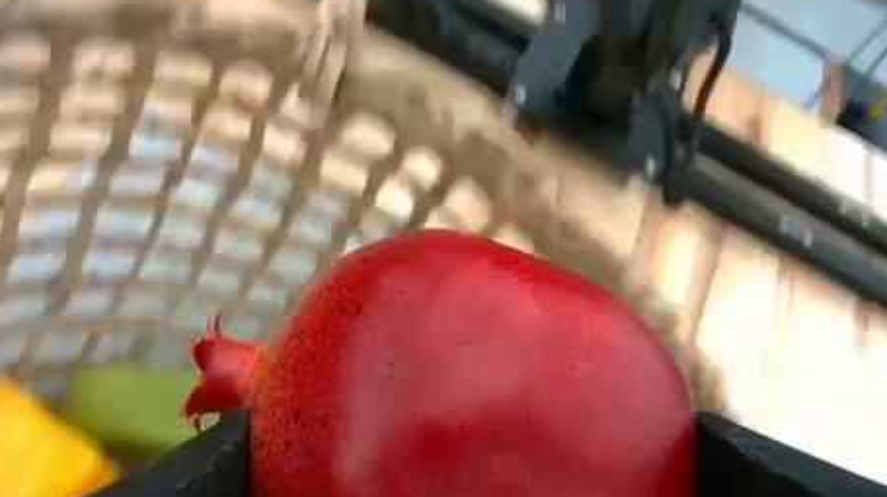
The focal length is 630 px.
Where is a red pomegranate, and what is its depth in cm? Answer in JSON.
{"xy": [472, 451], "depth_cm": 8.5}
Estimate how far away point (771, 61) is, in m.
2.193
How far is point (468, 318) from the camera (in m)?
0.090
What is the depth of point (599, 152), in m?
0.455
